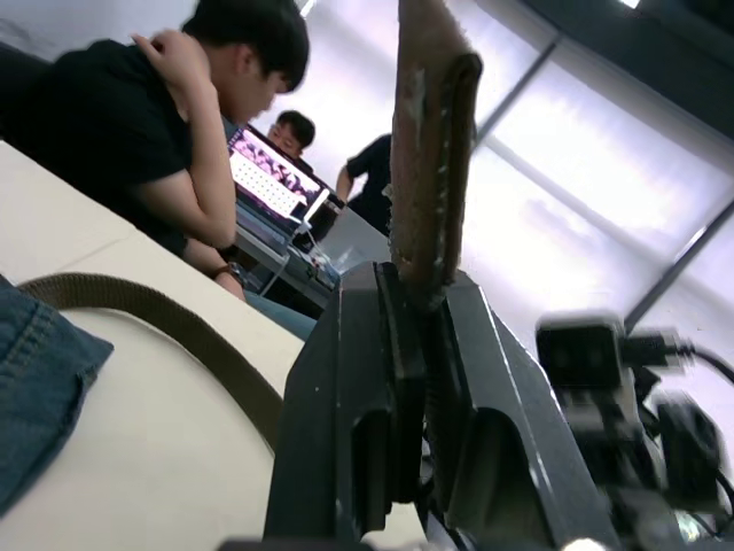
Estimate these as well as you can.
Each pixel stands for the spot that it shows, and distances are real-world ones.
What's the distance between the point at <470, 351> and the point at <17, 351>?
24.3 centimetres.
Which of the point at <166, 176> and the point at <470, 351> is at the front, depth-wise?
The point at <470, 351>.
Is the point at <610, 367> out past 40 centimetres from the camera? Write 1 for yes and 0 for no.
0
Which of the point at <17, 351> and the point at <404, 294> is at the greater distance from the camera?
The point at <17, 351>.
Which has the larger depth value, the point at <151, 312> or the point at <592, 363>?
The point at <151, 312>.
